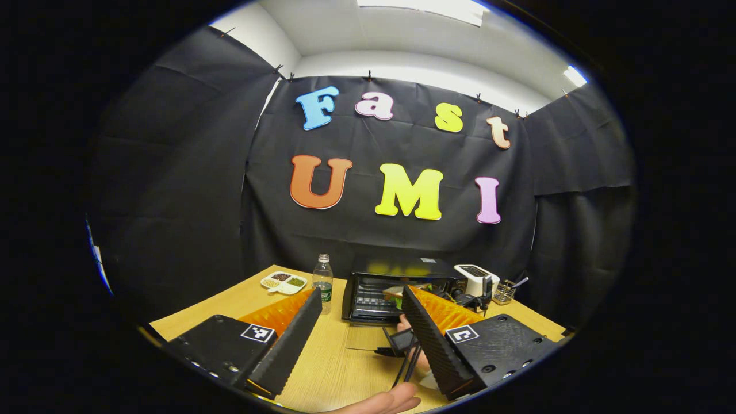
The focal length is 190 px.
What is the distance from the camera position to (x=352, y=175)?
869mm

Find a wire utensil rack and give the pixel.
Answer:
[506, 291]

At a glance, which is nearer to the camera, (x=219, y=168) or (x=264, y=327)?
(x=264, y=327)

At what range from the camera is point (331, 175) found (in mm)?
873

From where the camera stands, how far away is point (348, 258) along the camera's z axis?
836mm

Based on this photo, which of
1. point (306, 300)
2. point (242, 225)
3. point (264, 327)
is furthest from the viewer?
point (242, 225)

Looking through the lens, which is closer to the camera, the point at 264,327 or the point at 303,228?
the point at 264,327

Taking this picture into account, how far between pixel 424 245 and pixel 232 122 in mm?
1197

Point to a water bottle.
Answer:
(324, 282)

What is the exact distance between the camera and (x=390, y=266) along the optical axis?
0.487 m

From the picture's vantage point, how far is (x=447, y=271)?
0.466 meters

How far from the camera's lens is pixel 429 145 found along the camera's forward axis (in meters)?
0.893

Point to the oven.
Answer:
[368,285]

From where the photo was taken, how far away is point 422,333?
85 millimetres

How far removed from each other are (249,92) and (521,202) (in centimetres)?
172.1

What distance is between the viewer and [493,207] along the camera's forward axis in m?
0.813

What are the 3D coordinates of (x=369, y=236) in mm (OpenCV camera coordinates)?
(17, 134, 845)

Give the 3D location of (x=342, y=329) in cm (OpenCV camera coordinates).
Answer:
(-6.2, 35.7, 39.1)

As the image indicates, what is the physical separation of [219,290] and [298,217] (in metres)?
0.624

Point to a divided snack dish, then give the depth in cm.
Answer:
(283, 282), 59.3 cm

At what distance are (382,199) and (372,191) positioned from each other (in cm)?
6.3

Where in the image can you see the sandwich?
(396,293)
